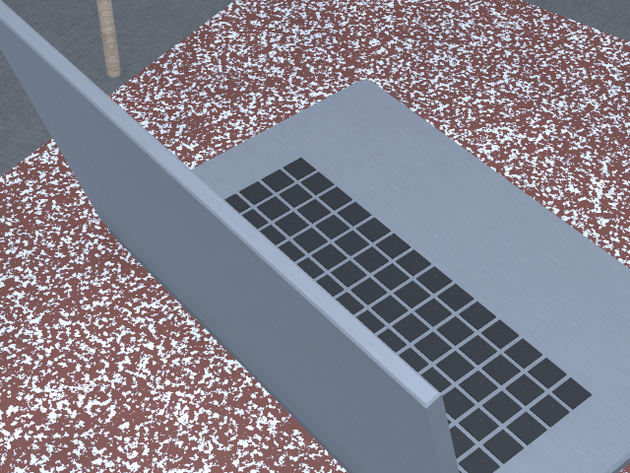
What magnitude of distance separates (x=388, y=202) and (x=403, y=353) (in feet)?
0.423

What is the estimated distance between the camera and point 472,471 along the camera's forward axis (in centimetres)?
64.2

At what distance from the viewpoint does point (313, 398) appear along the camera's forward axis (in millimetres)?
593

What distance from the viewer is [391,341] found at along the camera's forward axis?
2.313 feet

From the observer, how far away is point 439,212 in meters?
0.783

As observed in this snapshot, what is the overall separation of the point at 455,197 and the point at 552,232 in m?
0.069

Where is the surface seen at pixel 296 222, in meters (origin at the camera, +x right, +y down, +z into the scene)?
(-0.012, -0.009, 0.774)

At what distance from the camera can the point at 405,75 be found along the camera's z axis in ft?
2.966

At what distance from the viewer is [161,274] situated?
72.4 cm

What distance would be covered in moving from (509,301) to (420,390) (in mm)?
311

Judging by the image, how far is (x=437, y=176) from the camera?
80.7cm

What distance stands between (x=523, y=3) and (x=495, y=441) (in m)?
0.446

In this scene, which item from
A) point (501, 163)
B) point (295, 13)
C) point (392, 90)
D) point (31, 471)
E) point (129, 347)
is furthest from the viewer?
point (295, 13)

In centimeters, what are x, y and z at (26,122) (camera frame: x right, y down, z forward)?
(-55.4, -21.8, 226.1)

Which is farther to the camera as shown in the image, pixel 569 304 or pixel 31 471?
pixel 569 304

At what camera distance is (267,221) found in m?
0.775

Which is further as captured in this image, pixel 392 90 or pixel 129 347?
pixel 392 90

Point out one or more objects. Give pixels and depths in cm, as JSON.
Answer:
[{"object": "laptop", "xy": [387, 257], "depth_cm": 75.4}]
